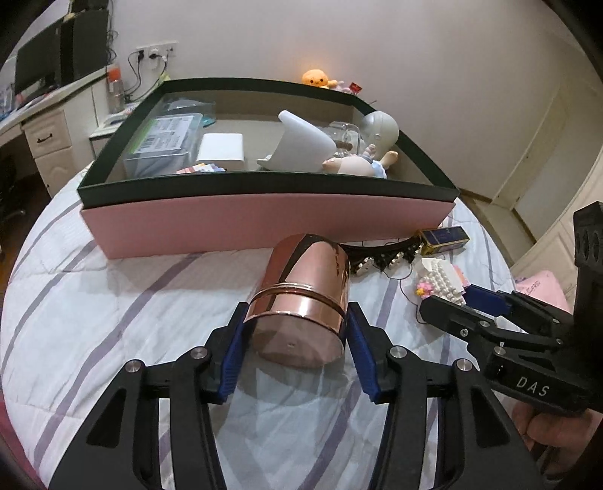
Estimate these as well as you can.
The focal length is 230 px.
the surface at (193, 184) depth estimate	4 in
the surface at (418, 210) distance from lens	7 in
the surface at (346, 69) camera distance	40 in
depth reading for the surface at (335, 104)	12 in
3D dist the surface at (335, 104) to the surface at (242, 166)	9 in
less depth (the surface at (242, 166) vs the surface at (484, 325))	the surface at (484, 325)
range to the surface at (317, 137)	7 in
